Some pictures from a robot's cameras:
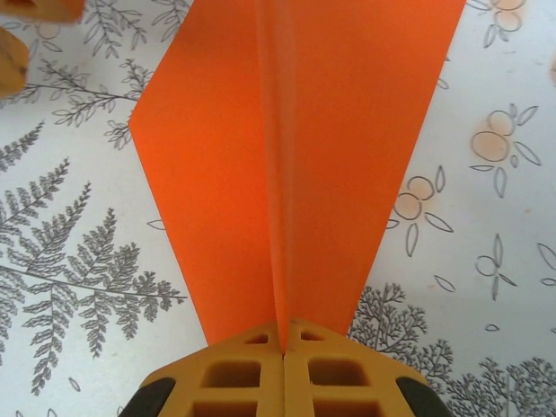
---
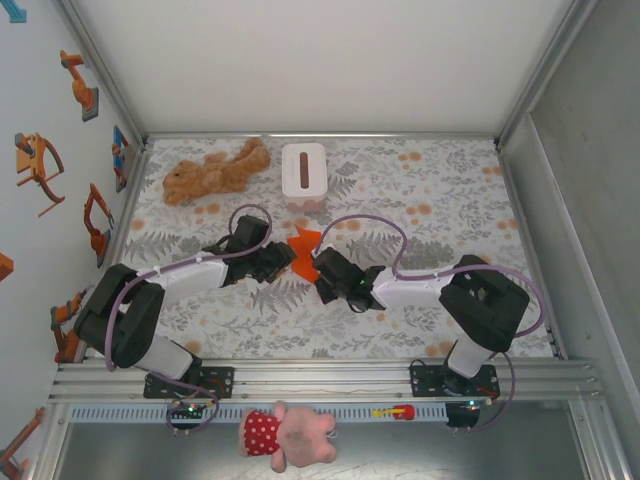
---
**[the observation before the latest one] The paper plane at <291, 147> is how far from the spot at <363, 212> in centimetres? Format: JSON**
{"result_cm": 3.3}

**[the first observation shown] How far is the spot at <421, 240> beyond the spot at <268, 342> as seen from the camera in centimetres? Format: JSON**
{"result_cm": 3.9}

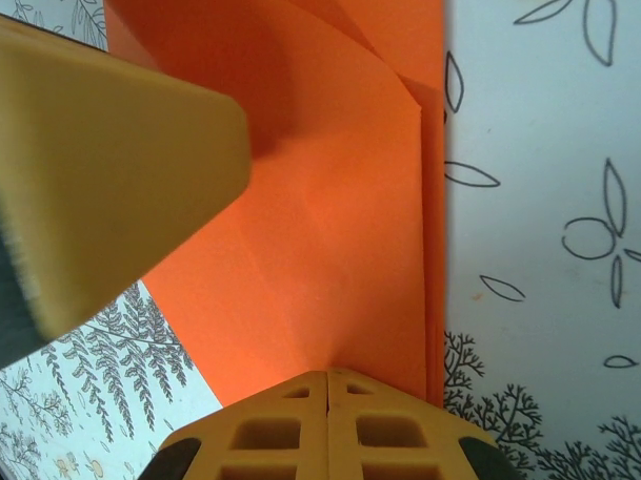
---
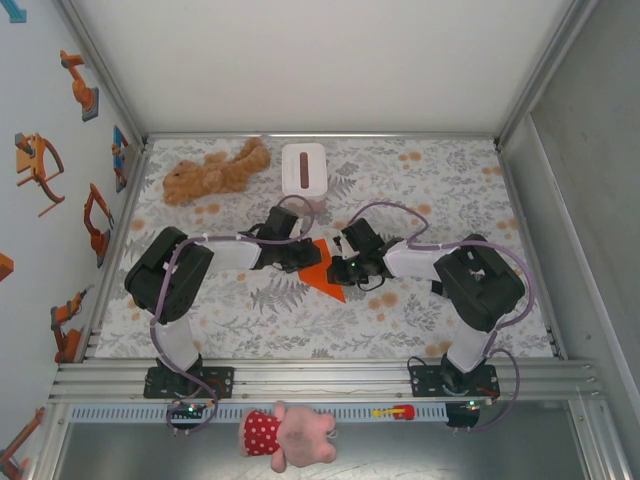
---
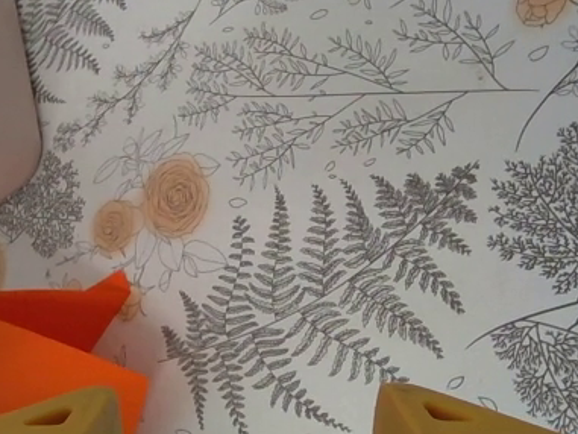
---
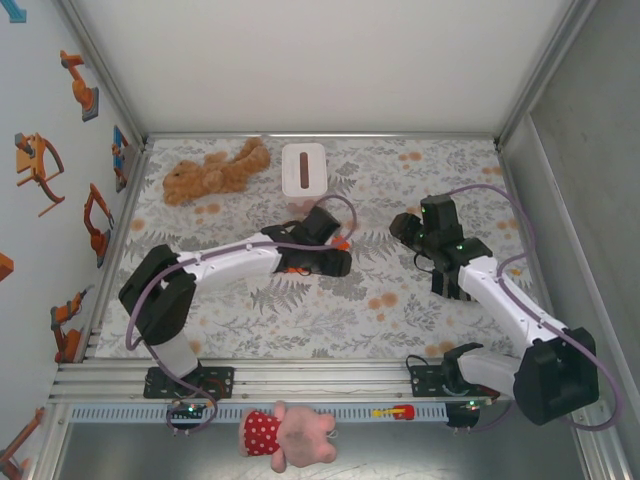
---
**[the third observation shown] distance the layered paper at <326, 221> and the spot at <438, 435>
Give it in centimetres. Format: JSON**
{"result_cm": 4.3}

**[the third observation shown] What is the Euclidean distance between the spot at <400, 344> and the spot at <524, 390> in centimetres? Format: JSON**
{"result_cm": 2.3}

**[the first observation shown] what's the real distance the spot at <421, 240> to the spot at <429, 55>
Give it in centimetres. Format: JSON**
{"result_cm": 6.8}

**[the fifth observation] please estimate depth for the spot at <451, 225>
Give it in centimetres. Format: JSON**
{"result_cm": 22.4}

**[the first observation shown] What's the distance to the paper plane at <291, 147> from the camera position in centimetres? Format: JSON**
{"result_cm": 12.1}

